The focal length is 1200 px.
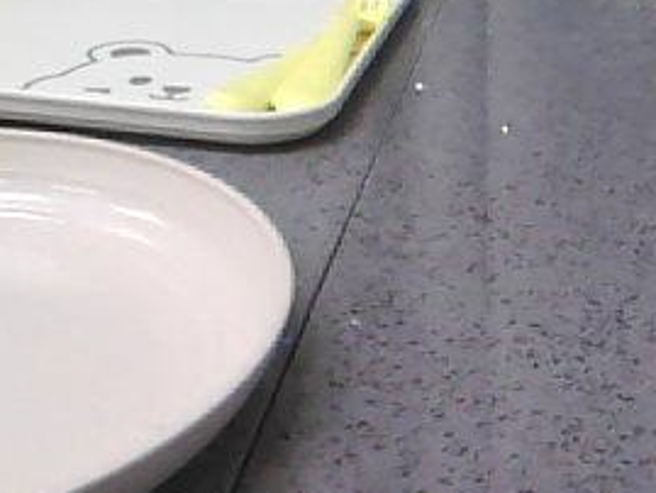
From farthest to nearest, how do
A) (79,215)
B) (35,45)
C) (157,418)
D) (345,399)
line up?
(35,45)
(79,215)
(345,399)
(157,418)

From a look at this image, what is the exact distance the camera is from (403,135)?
0.445 m

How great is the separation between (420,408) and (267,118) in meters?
0.165

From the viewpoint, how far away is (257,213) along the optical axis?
0.309m

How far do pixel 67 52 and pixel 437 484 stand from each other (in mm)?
323

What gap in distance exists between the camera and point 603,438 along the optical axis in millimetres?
270

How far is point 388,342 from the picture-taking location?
30.7 centimetres

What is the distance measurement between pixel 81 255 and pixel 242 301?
0.066 metres

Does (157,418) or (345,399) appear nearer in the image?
(157,418)

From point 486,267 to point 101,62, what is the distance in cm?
22.9

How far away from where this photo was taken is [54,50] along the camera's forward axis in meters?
0.520

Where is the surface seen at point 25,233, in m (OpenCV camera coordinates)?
(-0.086, -0.004, 0.346)

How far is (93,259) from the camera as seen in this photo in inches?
13.05

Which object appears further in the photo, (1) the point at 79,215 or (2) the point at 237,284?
(1) the point at 79,215

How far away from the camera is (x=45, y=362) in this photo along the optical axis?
0.287 meters

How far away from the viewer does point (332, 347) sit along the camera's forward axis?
0.304 metres

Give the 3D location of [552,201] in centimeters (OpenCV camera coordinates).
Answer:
(7.3, -1.5, 39.0)

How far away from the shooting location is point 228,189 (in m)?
0.323

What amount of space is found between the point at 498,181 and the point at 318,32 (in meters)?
0.145

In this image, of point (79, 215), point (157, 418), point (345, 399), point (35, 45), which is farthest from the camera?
point (35, 45)

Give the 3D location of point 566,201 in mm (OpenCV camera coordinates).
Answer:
(78, -15, 391)

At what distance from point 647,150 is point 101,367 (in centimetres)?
23.4
